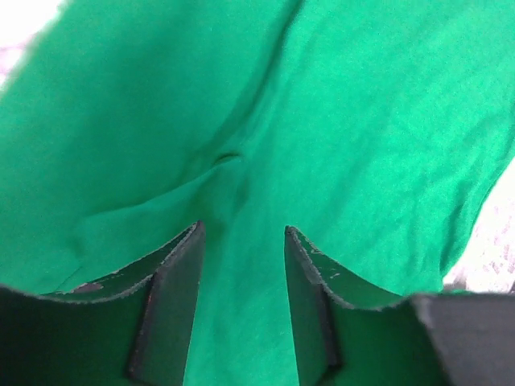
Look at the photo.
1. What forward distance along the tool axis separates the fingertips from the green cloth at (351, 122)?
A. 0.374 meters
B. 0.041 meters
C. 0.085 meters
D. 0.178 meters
C.
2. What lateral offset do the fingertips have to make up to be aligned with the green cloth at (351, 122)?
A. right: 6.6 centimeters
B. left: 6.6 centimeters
A.
